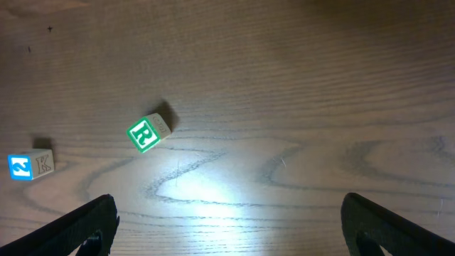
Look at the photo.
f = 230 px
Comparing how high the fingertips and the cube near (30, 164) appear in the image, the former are lower.
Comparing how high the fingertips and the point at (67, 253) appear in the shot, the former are higher.
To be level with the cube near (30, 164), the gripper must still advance 15 centimeters.
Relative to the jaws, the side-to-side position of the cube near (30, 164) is 23 centimeters to the left.
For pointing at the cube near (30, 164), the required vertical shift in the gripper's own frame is down.
